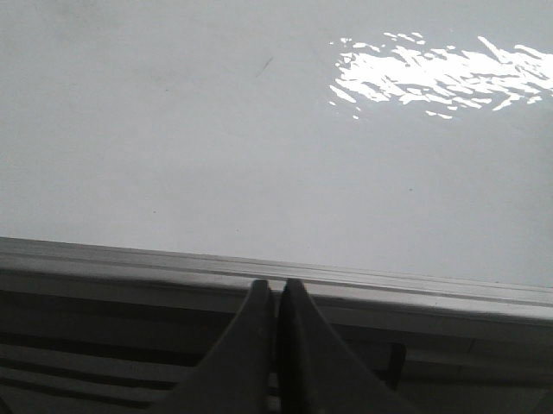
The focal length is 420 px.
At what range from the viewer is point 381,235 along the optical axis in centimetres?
25.9

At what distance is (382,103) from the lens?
26.9 cm

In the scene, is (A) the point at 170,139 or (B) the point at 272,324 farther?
(A) the point at 170,139

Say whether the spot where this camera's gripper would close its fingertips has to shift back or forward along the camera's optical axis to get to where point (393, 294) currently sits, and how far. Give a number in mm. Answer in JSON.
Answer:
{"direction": "forward", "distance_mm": 131}

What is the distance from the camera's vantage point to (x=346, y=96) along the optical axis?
0.271 m

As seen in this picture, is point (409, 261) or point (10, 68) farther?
point (10, 68)

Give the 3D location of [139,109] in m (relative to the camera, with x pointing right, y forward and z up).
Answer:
(-0.090, 0.281, 0.053)

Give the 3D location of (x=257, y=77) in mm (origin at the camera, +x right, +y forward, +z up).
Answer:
(-12, 277, 73)

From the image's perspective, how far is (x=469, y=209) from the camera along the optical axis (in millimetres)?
256

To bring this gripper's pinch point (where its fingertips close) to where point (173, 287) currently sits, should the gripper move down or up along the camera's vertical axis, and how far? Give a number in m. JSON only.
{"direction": "down", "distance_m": 0.025}

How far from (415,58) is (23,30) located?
0.262 meters

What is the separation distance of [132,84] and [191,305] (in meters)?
0.149

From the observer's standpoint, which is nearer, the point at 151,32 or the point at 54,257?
the point at 54,257

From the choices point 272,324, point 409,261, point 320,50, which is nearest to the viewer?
point 272,324

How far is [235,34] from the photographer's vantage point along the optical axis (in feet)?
0.924

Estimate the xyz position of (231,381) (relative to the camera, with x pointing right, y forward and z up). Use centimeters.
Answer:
(-0.7, 6.8, -3.1)

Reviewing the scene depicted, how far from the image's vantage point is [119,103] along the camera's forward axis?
0.926ft

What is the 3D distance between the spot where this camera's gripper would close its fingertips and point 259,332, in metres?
0.032

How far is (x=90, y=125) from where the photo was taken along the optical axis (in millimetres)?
282

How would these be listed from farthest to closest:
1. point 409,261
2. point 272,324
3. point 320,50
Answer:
point 320,50 → point 409,261 → point 272,324

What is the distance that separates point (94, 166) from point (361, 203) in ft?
0.567

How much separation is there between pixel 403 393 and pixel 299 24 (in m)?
0.333

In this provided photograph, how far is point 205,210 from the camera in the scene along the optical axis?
26.9 cm

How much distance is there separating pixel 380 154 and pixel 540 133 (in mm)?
95

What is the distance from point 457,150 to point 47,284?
0.880 ft

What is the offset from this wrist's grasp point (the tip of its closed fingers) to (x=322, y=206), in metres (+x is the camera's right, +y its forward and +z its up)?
(0.029, 0.148, 0.023)

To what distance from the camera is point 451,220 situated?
25.7 centimetres
